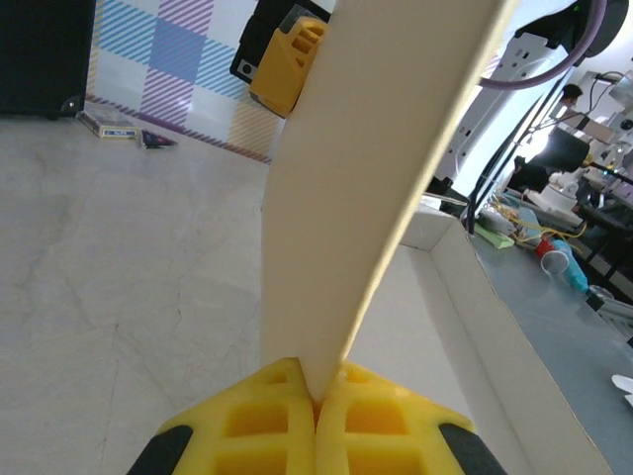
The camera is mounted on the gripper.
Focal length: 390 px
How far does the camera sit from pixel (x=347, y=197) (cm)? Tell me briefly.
Pixel (x=347, y=197) sits 8.0 cm from the camera.

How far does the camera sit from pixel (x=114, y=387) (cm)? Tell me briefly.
Pixel (x=114, y=387) sits 26.9 cm from the camera.

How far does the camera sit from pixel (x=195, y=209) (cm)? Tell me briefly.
Pixel (x=195, y=209) sits 51.0 cm from the camera.

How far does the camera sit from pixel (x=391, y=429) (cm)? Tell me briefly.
Pixel (x=391, y=429) sits 7.1 cm from the camera.

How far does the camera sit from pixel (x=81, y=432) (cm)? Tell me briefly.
Pixel (x=81, y=432) sits 23.7 cm from the camera.

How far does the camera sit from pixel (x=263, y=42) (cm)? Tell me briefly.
Pixel (x=263, y=42) sits 24.5 cm from the camera.

